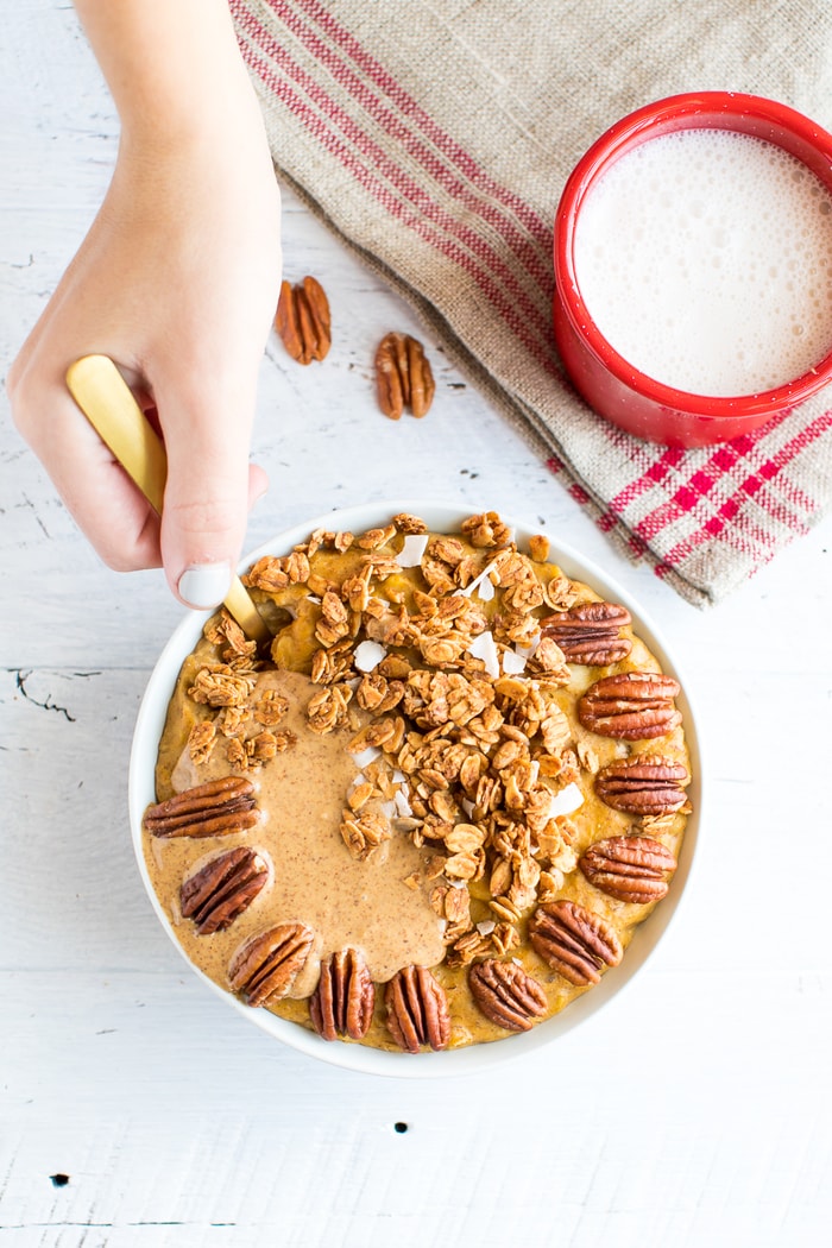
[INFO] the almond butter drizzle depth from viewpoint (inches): 18.0
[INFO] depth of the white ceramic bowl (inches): 18.4
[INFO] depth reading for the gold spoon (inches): 16.1
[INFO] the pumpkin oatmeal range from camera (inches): 17.8
